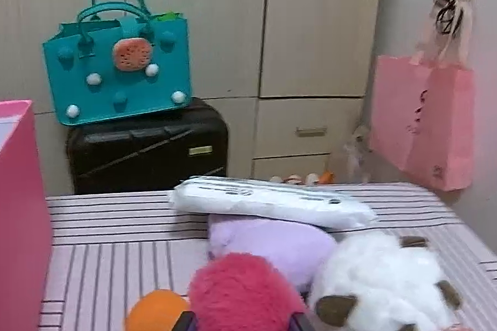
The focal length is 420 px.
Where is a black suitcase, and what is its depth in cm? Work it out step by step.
Position in the image: (148, 144)
Edge pixels: (69, 170), (229, 132)
Apparent size = sqrt((229 - 69)^2 + (170 - 132)^2) = 164 px
True size: about 36.0 cm
Distance = focal length * true size / apparent size = 420 * 36.0 / 164 = 92.2 cm
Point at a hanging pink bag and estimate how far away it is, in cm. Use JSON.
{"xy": [429, 122], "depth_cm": 83.4}
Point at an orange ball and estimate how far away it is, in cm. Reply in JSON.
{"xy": [153, 312], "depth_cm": 20.7}
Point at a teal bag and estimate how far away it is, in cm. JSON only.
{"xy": [117, 66], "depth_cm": 76.1}
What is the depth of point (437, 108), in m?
0.81
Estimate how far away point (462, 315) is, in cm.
26.6
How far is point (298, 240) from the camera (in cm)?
25.8
